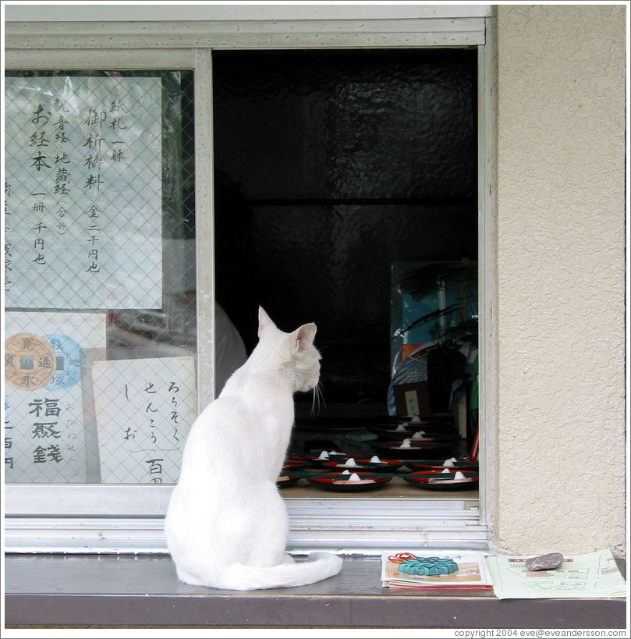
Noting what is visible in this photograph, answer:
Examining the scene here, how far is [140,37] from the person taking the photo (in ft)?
10.6

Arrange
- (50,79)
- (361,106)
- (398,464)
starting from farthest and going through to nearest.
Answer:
(361,106)
(398,464)
(50,79)

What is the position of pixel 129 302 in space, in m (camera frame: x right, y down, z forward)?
(-0.82, -0.08, 3.35)

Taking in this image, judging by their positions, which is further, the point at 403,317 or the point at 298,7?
the point at 403,317

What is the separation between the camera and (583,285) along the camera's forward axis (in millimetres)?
2910

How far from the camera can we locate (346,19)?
3154mm

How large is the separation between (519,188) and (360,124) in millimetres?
3489

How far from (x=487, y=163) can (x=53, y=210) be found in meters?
1.90

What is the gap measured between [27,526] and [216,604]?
1.12m

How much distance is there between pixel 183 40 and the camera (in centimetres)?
323

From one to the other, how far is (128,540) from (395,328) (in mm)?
3586

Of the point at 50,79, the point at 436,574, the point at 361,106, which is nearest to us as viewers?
the point at 436,574

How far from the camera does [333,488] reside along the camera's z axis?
3.46m

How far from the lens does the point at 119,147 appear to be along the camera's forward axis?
3340 mm

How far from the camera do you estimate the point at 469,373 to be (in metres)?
5.18

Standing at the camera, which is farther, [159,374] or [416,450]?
[416,450]

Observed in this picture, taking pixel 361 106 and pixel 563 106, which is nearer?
pixel 563 106

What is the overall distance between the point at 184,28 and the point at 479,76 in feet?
4.13

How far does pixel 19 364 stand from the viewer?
3350 mm

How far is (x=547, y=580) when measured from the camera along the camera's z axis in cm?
271

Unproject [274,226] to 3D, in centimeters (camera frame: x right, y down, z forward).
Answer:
(-37, -85, 686)

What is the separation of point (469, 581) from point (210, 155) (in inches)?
79.1

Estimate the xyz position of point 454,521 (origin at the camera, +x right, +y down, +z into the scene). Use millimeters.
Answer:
(587, 854, 3184)
